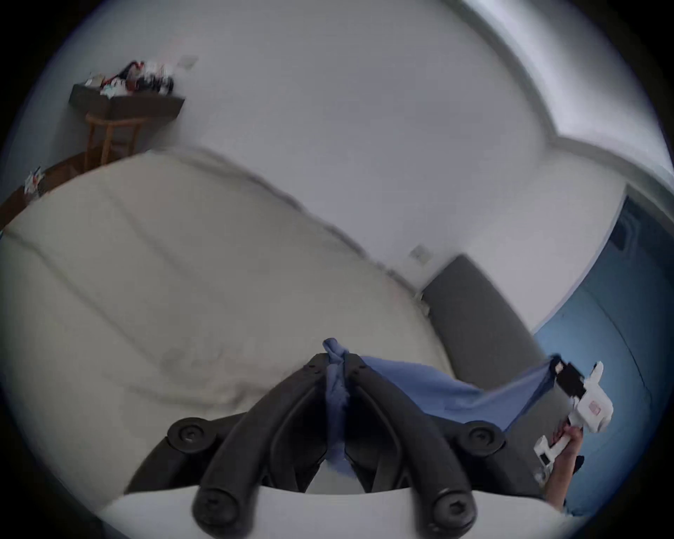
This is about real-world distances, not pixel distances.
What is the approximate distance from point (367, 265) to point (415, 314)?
18.94 inches

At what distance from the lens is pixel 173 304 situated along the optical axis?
350 millimetres

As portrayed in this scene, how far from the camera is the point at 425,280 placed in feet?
5.08

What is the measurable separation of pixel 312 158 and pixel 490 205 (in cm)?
133.6

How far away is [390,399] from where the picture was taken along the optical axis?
0.207ft

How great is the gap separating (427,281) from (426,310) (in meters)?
0.28

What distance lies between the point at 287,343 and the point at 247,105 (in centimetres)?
124.3

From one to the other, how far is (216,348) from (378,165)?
1172mm

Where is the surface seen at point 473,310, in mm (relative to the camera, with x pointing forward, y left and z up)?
(1037, -839, -251)

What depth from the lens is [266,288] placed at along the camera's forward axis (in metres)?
0.60

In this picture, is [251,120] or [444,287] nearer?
[251,120]

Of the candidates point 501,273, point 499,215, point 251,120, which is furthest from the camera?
point 499,215

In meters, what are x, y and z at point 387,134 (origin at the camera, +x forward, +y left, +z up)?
(0.957, -0.288, 0.780)

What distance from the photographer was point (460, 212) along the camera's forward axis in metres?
1.23

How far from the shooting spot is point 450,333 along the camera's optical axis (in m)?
1.10

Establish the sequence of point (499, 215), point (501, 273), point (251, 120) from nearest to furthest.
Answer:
point (251, 120)
point (501, 273)
point (499, 215)

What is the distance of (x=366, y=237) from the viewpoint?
1.33 meters

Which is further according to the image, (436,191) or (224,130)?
(436,191)

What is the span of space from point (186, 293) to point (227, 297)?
0.367 feet

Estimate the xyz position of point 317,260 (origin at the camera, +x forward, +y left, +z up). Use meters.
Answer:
(0.941, 0.095, 0.048)

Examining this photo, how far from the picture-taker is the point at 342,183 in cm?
112.4

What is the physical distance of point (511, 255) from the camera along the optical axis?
991 mm
